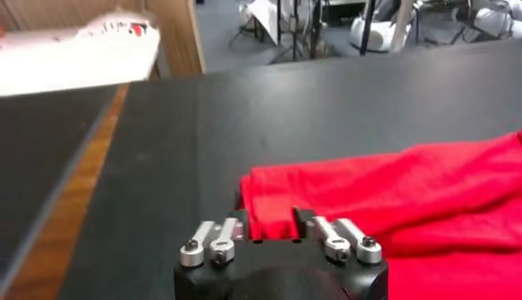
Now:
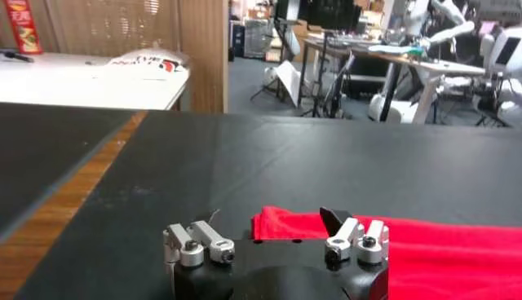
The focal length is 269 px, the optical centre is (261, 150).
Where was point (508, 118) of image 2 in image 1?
[484, 26]
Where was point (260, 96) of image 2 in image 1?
[238, 40]
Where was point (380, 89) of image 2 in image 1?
[361, 11]
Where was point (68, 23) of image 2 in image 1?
out of view
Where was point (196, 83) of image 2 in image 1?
[169, 42]
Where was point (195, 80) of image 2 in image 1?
[167, 39]
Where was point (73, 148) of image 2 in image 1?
[75, 130]
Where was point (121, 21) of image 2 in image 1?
out of view
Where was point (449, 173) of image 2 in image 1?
[397, 98]
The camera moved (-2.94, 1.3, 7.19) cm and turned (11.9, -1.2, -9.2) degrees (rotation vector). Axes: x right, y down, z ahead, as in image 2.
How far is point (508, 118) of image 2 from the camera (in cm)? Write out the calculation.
In image 1: (484, 26)
Lens distortion: small
Without the rotation = (484, 26) rotated by (-11.9, 1.2, 9.2) degrees = (493, 122)
Disparity in x = 493 - 508 = -15 px
Pixels from centre = 493 - 261 = 232 px
Depth = (focal length * move right - pixels from centre * move ahead) / disparity = (269 * (-2.94) - 232 * 7.19) / (-15) = (-790.86 - 1668.08) / (-15) = -2458.94 / (-15) = 163.9 cm
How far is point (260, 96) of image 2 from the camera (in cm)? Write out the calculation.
In image 1: (238, 40)
Lens distortion: small
Without the rotation = (238, 40) rotated by (-11.9, 1.2, 9.2) degrees = (257, 99)
Disparity in x = 257 - 260 = -3 px, too small to triangulate
Depth by eye ~ 347.8 cm
